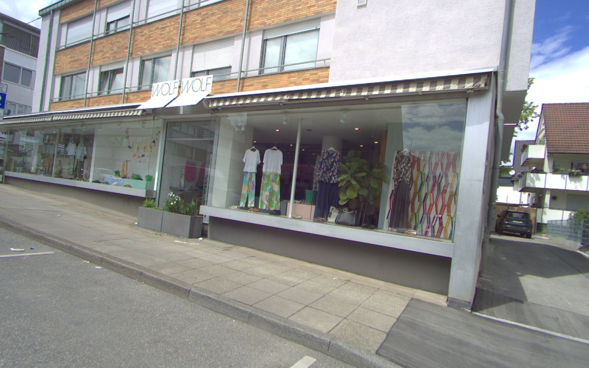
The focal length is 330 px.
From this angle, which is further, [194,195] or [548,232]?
[548,232]

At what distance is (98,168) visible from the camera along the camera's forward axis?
11738 millimetres

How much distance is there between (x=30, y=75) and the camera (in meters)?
31.2

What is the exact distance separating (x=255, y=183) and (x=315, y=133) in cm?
212

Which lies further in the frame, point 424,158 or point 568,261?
point 568,261

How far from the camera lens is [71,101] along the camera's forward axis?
17.0m

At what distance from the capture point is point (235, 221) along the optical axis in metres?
7.49

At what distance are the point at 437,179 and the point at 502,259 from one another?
572 cm

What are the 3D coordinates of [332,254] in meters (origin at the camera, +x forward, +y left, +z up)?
(6.21, -0.71, -1.29)

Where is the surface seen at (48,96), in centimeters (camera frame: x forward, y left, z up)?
(1828, 1377, 469)

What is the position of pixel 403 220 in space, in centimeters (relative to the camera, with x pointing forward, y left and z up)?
(593, -197, -64)

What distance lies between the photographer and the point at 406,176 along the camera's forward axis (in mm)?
5971

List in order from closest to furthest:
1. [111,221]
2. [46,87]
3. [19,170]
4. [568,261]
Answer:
[111,221] < [568,261] < [19,170] < [46,87]

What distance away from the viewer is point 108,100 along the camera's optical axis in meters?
15.1

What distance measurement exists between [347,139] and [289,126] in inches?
74.5

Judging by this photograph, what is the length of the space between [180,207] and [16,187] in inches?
469

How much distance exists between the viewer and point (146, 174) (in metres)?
11.2

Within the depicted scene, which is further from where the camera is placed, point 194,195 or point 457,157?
point 194,195

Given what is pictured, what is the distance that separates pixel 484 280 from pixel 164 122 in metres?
8.68

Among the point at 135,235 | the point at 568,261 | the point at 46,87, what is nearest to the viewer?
the point at 135,235

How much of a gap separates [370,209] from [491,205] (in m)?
2.61

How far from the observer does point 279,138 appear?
32.8 ft

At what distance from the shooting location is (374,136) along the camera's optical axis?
8146 millimetres
